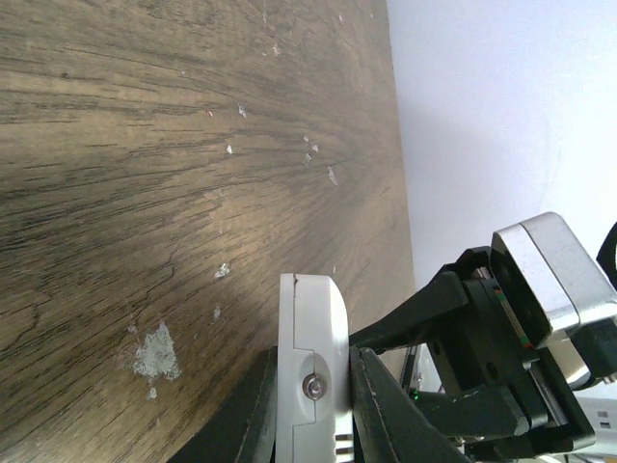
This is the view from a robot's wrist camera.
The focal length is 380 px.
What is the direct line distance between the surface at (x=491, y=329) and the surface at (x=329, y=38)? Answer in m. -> 0.255m
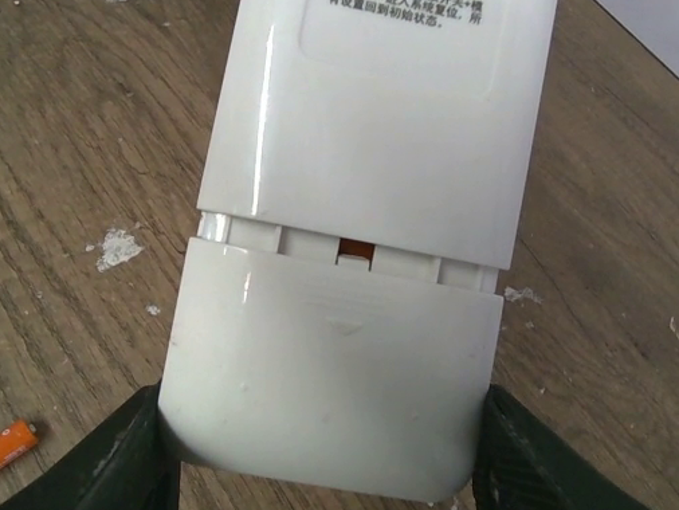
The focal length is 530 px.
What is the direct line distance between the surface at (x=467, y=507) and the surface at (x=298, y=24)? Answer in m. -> 0.204m
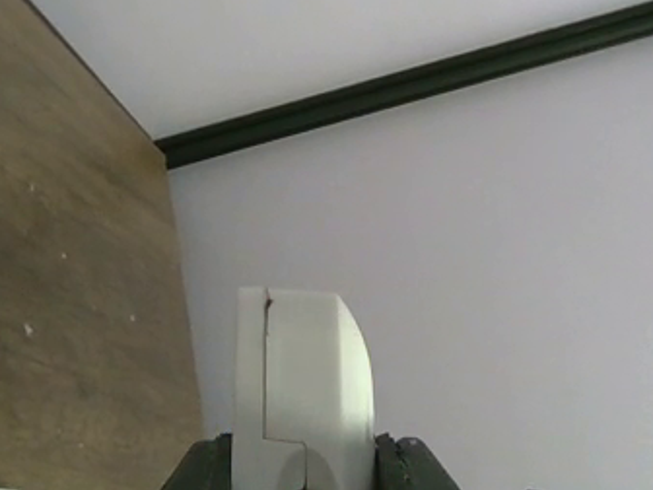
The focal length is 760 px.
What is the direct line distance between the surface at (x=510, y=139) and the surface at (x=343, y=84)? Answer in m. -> 0.199m
